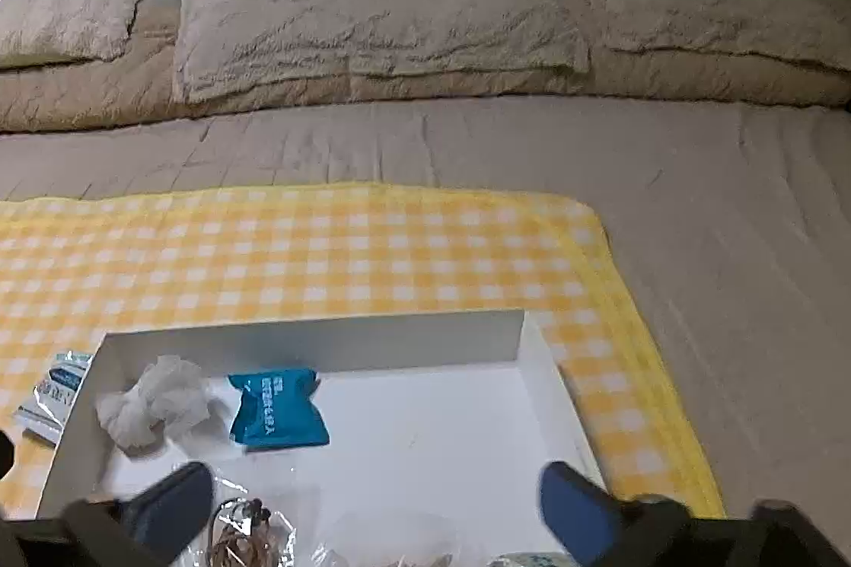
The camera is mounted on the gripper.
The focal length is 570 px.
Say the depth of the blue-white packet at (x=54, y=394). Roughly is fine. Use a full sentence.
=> From where the picture was taken, the blue-white packet at (x=54, y=394) is about 38 centimetres away.
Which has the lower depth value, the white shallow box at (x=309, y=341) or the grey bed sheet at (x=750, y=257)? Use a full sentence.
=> Measured from the camera, the closer of the white shallow box at (x=309, y=341) and the grey bed sheet at (x=750, y=257) is the white shallow box.
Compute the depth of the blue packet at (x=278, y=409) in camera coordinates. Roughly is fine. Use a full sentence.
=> The camera sees the blue packet at (x=278, y=409) at a depth of 37 centimetres.
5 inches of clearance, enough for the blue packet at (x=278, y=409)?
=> Yep.
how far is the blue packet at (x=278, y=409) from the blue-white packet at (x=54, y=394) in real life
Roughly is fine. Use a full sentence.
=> The straight-line distance between the blue-white packet at (x=54, y=394) and the blue packet at (x=278, y=409) is 18 centimetres.
